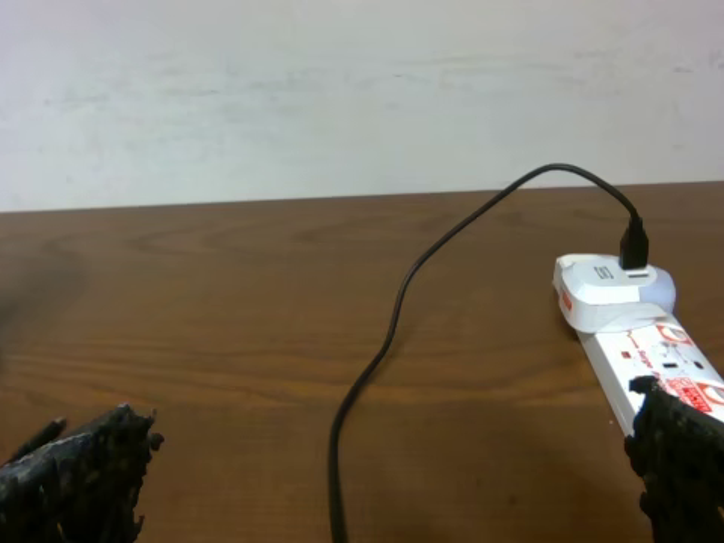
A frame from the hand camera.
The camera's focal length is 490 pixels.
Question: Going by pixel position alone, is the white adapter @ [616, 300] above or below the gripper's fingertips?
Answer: Above

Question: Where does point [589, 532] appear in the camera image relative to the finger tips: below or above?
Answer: Below

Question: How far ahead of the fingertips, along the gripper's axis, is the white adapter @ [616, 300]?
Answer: 21.2 centimetres

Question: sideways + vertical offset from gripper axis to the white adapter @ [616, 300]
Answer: Right: 15.6 centimetres, down: 8.1 centimetres

